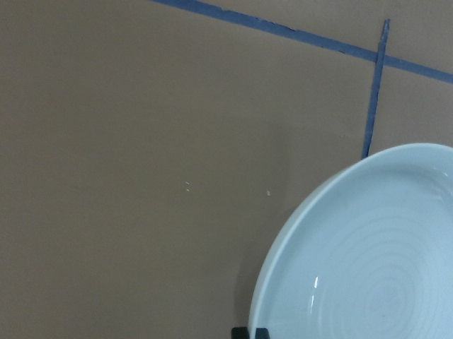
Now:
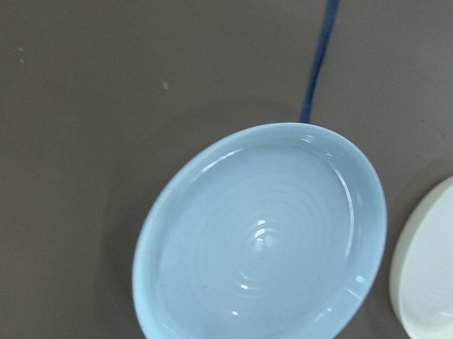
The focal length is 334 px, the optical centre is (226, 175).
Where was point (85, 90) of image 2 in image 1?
[222, 202]
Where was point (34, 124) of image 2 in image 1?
[193, 227]
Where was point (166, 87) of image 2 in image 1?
[269, 194]
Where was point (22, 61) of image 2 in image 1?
[188, 190]
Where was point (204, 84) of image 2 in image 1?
[292, 188]
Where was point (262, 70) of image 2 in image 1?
[327, 174]
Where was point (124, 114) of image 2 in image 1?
[244, 214]
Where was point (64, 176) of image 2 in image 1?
[209, 258]
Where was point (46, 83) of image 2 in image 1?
[200, 201]
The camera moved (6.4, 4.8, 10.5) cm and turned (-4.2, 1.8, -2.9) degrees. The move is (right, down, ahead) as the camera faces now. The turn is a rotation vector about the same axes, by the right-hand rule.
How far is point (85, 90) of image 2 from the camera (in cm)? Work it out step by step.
In image 1: (222, 202)
Lens distortion: small
With the camera's turn undone = (222, 202) rotated by (4.2, -1.8, 2.9) degrees = (211, 177)
Parallax in x = 211 − 85 = 126 px
Pixels from centre = 211 − 226 = -15 px
Depth = (focal length × move right − pixels from centre × move ahead) / parallax = (334 × 6.4 − (-15) × 10.5) / 126 = (2137.6 − (-157.5)) / 126 = 2295.1 / 126 = 18.2 cm
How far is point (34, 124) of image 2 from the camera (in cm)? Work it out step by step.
In image 1: (193, 227)
Lens distortion: small
With the camera's turn undone = (193, 227) rotated by (4.2, -1.8, 2.9) degrees = (181, 200)
Parallax in x = 181 − 34 = 147 px
Pixels from centre = 181 − 226 = -45 px
Depth = (focal length × move right − pixels from centre × move ahead) / parallax = (334 × 6.4 − (-45) × 10.5) / 147 = (2137.6 − (-472.5)) / 147 = 2610.1 / 147 = 17.8 cm
